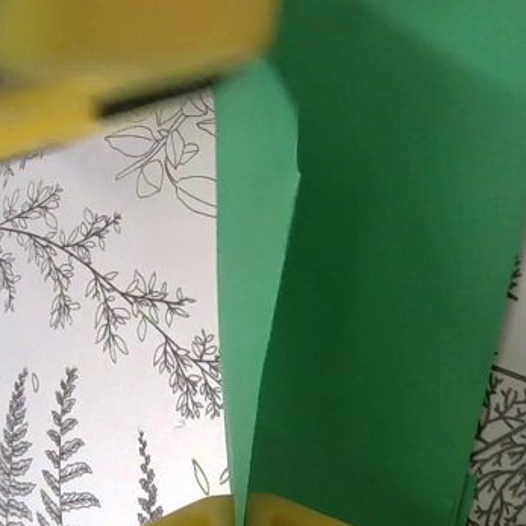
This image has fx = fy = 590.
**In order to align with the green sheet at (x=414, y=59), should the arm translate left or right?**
right

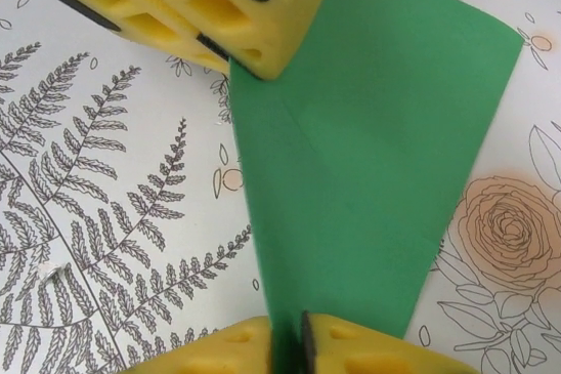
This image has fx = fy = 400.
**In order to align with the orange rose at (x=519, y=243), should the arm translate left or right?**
right

